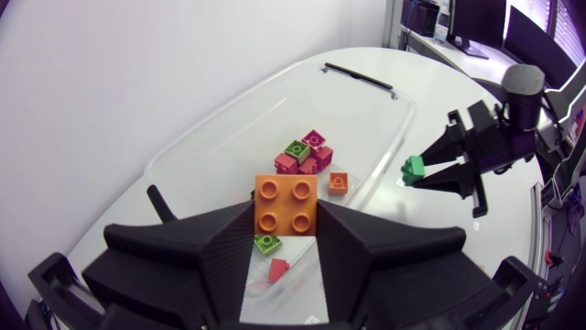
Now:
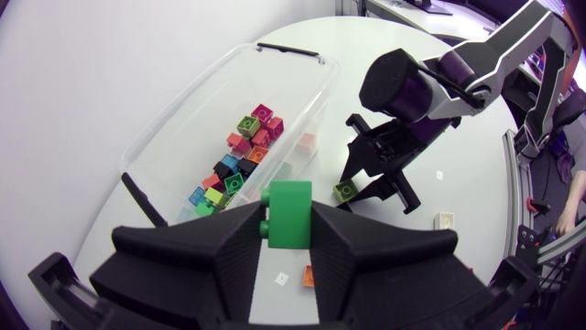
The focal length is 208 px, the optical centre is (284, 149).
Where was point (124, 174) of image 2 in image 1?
[152, 186]
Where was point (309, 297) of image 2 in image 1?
out of view
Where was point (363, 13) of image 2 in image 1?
[404, 48]
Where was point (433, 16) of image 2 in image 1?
[472, 58]
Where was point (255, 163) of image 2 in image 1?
hidden
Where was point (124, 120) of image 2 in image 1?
[152, 118]
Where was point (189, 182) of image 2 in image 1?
[218, 201]
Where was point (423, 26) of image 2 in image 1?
[463, 68]
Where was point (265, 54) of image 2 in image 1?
[332, 77]
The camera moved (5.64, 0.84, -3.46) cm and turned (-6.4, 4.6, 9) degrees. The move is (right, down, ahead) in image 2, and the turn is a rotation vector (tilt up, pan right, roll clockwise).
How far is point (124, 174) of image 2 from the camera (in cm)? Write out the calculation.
In image 1: (152, 186)
Lens distortion: too large to triangulate
Estimated depth: about 18.7 cm
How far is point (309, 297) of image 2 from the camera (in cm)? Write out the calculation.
In image 1: out of view, so can't triangulate
Estimated depth: about 24.7 cm
